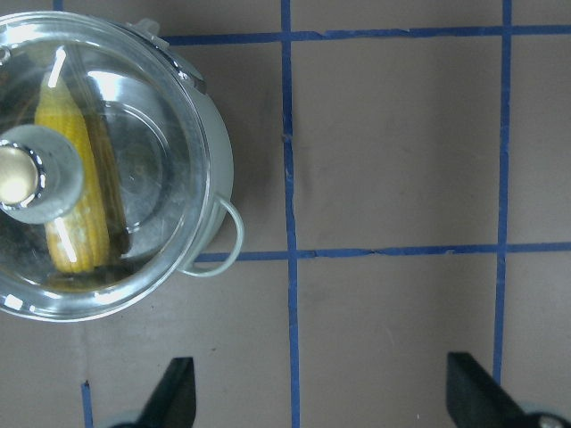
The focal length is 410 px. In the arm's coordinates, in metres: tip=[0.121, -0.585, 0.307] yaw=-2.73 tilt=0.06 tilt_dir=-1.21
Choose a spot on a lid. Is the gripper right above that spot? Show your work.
Lid: at (103, 151)
Where the gripper would land: (298, 252)
Gap right in the image: about -0.183 m
Gap up in the image: about 0.110 m
Image right, in the arm's axes = (cos(yaw), sin(yaw)) = (cos(-2.73), sin(-2.73)) = (-0.916, -0.400)
Image up, in the arm's axes = (-sin(yaw), cos(yaw)) = (0.400, -0.916)
Move = gap right * image right + gap up * image up = -0.183 * (-0.916, -0.400) + 0.110 * (0.400, -0.916) = (0.212, -0.028) m
New position = tip + move = (0.121, -0.585) + (0.212, -0.028) = (0.333, -0.613) m
Length of the move = sqrt(0.212^2 + (-0.028)^2) = 0.214 m
Lined up (within 0.02 m)? 0.214 >= 0.02, so no
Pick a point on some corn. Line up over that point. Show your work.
Corn: at (78, 235)
Where the gripper would land: (298, 252)
Gap right in the image: about -0.197 m
Gap up in the image: about 0.033 m
Image right, in the arm's axes = (cos(yaw), sin(yaw)) = (cos(-2.73), sin(-2.73)) = (-0.916, -0.400)
Image up, in the arm's axes = (-sin(yaw), cos(yaw)) = (0.400, -0.916)
Move = gap right * image right + gap up * image up = -0.197 * (-0.916, -0.400) + 0.033 * (0.400, -0.916) = (0.194, 0.049) m
New position = tip + move = (0.121, -0.585) + (0.194, 0.049) = (0.315, -0.536) m
Length of the move = sqrt(0.194^2 + 0.049^2) = 0.200 m
Lined up to begin with (within 0.02 m)? 0.200 >= 0.02, so no
